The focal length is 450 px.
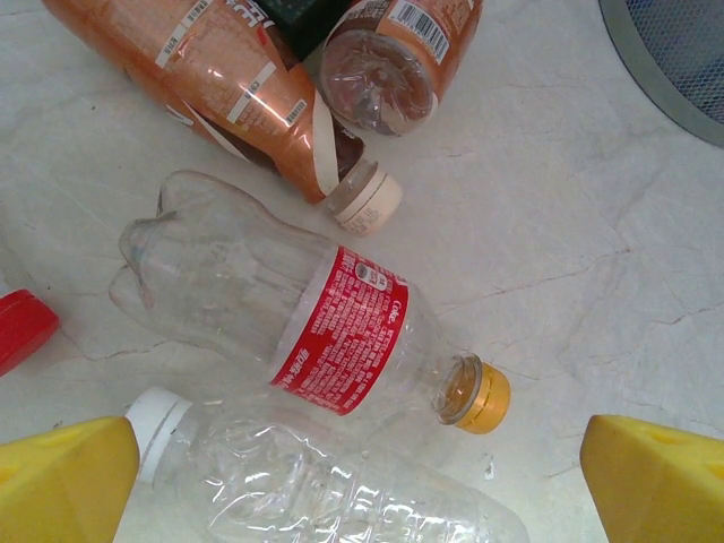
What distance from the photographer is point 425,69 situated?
0.595 ft

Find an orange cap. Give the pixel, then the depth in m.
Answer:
(490, 399), 0.179 m

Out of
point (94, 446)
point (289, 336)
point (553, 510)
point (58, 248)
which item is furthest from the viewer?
point (553, 510)

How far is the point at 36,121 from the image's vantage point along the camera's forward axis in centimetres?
19.1

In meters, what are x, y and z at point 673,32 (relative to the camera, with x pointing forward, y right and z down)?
(0.268, 0.194, -0.147)

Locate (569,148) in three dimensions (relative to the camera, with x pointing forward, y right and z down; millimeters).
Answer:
(274, 133, -77)

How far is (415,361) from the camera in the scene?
164mm

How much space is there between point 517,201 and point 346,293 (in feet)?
0.485

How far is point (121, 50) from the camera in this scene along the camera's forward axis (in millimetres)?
165

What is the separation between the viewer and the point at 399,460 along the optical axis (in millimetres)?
170

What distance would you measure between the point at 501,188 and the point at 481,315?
7.5 centimetres

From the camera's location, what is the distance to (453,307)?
232 mm

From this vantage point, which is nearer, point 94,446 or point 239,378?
point 94,446

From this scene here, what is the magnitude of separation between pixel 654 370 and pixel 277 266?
0.239m

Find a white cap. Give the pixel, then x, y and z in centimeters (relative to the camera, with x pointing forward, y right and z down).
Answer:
(158, 430), at (15.5, -6.9, 5.5)

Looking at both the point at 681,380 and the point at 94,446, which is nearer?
the point at 94,446

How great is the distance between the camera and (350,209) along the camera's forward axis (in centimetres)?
19.8

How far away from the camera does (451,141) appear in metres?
0.250

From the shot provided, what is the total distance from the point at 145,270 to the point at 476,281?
0.163m
